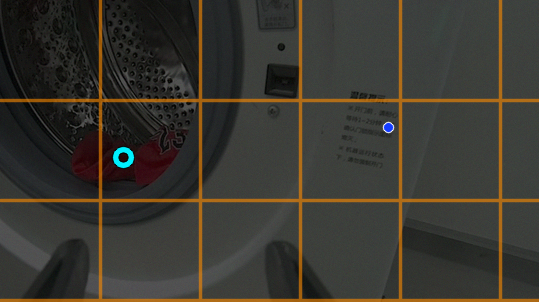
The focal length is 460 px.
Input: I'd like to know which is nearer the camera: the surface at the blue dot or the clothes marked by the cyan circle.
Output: The surface at the blue dot
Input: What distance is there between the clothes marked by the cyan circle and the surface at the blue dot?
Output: About 12.1 inches
